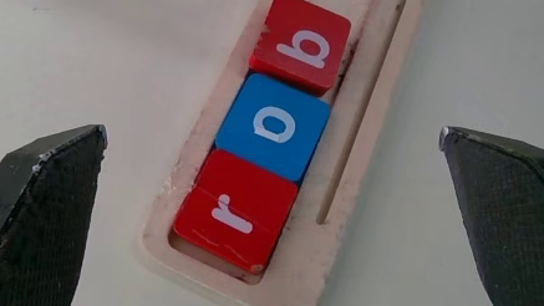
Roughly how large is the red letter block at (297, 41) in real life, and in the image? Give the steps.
Actual size ≈ 2.9 cm
Edges: (264, 29), (341, 59)
Size in the image = √((341 - 264)² + (59 - 29)²) = 83 px
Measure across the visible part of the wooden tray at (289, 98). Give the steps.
Actual size ≈ 5.9 cm
Edges: (221, 73), (377, 132)
Size in the image = √((377 - 221)² + (132 - 73)²) = 167 px
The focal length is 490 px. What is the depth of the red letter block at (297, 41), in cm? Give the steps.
Depth = focal length · actual size / size in the image = 490 · 2.9 / 83 = 17.1 cm
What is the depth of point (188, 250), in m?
0.153
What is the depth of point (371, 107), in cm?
17.4
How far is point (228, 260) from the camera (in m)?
0.149
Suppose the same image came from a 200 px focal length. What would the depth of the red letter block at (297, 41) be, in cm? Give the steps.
Depth = focal length · actual size / size in the image = 200 · 2.9 / 83 = 7.0 cm
